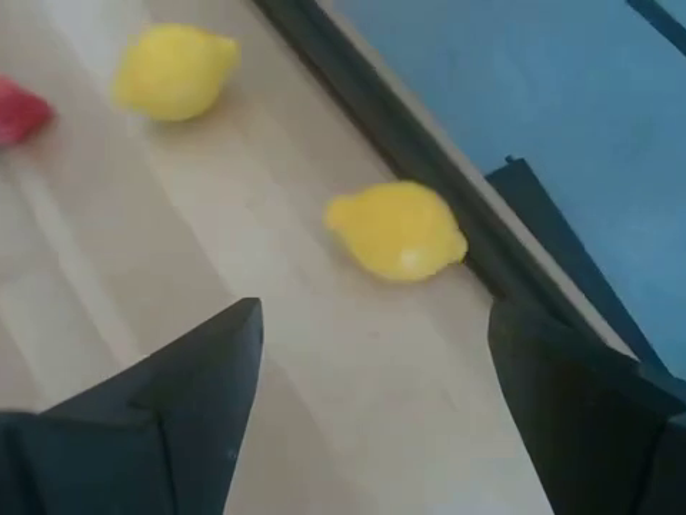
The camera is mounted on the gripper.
**How far from the camera would you say the black frame rail located at (448,143) is?**
23.1cm.

**how far away is the spot at pixel (330,87) from the camera in this shot**
24.7cm.

**Quick one: depth of the spot at pixel (418,375)?**
20.7cm.

**Is it the case that the spot at pixel (446,231) is closer to the camera than the spot at pixel (317,49)? (Y/N)**
Y.

**What's the range from the camera to the spot at pixel (262,95)?**
24.6cm.

**What depth would a depth sensor at the camera report for the spot at pixel (35,50)?**
24.7cm.

**Give the depth of the spot at pixel (135,47) relative to the camera.**
22.1cm.

